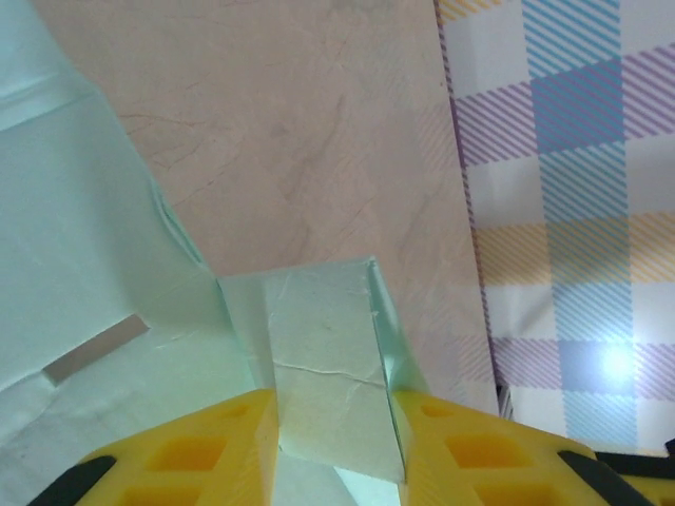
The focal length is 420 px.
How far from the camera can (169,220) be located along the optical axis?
5.95 inches

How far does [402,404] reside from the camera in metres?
0.081

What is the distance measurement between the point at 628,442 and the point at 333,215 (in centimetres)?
61.7

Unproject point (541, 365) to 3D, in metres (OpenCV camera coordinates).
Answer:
(0.310, 0.163, 0.606)

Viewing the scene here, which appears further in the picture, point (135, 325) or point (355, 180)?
point (355, 180)

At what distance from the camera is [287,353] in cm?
9.6

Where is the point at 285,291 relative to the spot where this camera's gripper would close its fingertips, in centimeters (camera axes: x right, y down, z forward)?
(-1.1, -2.7, 0.3)

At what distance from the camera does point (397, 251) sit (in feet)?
1.044

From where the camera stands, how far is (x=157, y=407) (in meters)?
0.144

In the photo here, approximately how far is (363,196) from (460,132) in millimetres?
320

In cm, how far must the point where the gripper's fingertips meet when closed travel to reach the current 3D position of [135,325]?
8.2

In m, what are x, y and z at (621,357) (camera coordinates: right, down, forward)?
(0.386, 0.138, 0.545)

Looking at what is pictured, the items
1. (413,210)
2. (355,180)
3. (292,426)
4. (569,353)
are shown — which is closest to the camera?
(292,426)

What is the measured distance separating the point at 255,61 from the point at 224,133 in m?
0.045

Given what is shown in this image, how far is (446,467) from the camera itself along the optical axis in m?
0.060

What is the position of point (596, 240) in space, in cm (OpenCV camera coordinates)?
(32.6, -1.7, 50.5)

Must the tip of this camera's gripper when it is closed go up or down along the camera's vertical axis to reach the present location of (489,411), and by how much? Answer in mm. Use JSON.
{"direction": "down", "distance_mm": 169}

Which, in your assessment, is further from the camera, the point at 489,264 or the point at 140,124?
the point at 489,264

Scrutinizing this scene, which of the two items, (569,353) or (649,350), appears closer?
(649,350)

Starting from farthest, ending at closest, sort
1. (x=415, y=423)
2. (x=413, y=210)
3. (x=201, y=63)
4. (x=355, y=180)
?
1. (x=413, y=210)
2. (x=355, y=180)
3. (x=201, y=63)
4. (x=415, y=423)

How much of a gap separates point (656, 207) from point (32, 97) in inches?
22.39

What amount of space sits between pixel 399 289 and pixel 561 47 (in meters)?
0.349

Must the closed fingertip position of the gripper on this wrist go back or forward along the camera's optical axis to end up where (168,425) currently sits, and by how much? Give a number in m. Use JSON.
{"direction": "back", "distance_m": 0.020}

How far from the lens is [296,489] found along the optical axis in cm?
20.3

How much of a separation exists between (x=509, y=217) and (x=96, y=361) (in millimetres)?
528

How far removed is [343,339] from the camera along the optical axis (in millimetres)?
89

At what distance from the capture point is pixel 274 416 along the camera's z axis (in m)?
0.088
